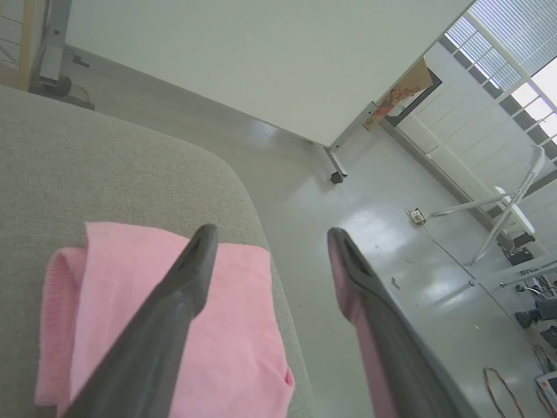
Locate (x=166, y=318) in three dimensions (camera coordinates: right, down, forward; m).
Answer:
(-0.028, 0.028, 0.070)

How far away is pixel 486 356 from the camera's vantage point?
135.5 cm

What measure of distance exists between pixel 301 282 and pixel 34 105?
0.813 meters

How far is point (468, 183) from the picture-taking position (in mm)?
2791

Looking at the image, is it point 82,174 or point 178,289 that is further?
point 82,174

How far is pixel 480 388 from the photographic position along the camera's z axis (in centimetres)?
117.9

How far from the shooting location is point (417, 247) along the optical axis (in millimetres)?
1593

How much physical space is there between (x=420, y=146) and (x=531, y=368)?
1962 mm

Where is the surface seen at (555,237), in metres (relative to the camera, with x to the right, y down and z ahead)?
(2.456, 0.255, 2.601)

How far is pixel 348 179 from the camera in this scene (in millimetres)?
1577

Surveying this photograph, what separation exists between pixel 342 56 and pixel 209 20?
0.488m

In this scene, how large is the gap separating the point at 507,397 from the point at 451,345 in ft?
1.224

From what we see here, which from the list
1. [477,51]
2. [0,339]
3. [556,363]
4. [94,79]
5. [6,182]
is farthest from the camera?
[477,51]

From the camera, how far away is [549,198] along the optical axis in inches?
99.49

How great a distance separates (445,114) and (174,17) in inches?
103.25

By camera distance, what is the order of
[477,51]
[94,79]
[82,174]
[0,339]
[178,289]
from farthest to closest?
[477,51] > [94,79] > [82,174] > [0,339] > [178,289]

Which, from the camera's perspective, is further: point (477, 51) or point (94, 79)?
point (477, 51)

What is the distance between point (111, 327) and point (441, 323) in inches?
57.72

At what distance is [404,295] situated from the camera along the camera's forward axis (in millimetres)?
1235

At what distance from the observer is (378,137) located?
2.427 metres

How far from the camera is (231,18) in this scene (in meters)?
0.835

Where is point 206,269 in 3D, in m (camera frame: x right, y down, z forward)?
(-0.023, 0.019, 0.091)

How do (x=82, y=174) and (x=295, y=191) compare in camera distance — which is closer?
(x=82, y=174)
